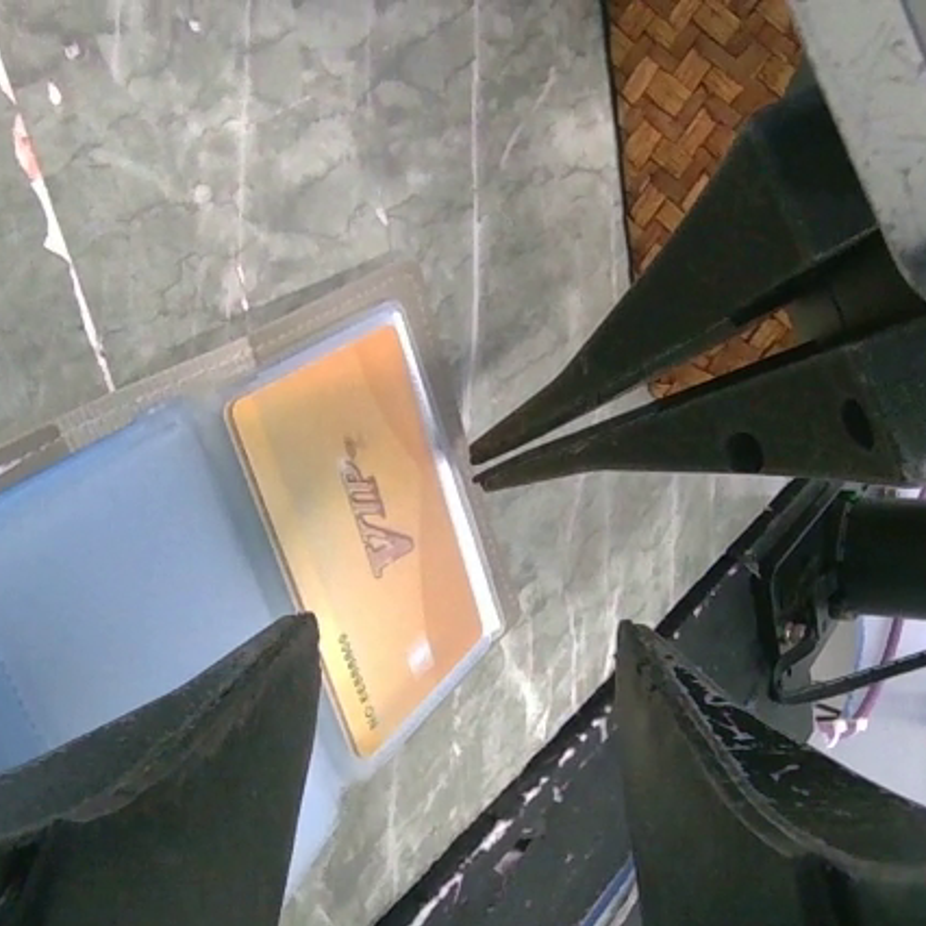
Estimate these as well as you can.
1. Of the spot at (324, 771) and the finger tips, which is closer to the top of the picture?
The finger tips are closer to the top edge than the spot at (324, 771).
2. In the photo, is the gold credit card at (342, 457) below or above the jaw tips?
The gold credit card at (342, 457) appears above the jaw tips in the photo.
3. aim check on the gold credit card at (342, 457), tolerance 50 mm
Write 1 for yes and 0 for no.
1
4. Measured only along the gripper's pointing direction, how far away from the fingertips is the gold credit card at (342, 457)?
5.9 cm from the fingertips.
